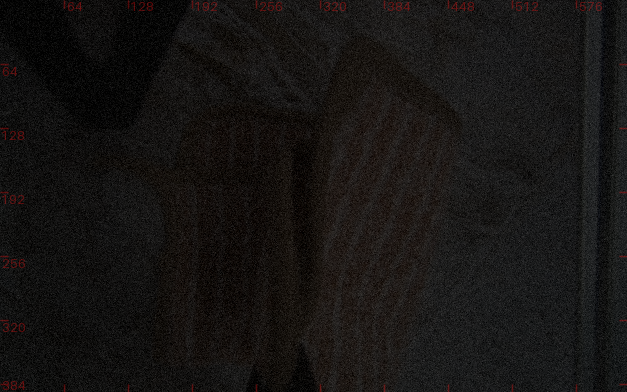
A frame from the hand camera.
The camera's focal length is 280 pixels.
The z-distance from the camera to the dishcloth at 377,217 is 0.124 meters.
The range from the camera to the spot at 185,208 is 0.141 meters.
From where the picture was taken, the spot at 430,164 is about 0.142 meters away.
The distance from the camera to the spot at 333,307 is 0.118 meters.
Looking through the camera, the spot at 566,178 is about 0.179 meters away.
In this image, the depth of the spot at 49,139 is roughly 0.131 meters.
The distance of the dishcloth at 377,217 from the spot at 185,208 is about 0.095 meters.
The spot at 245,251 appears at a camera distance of 0.141 meters.
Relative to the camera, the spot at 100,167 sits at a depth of 0.137 meters.
